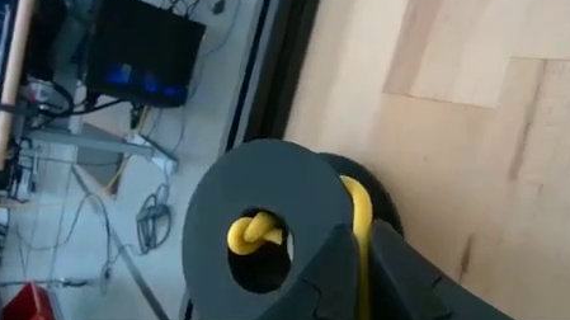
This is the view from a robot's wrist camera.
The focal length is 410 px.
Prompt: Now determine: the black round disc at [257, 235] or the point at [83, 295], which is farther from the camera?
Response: the point at [83, 295]

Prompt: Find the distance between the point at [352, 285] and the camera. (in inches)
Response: approx. 2.7 inches

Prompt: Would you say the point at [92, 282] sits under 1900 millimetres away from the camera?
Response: no

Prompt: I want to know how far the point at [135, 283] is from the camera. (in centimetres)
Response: approx. 227.5 centimetres

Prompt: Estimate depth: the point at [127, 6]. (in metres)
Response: approx. 2.034 metres

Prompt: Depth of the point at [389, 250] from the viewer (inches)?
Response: approx. 3.2 inches

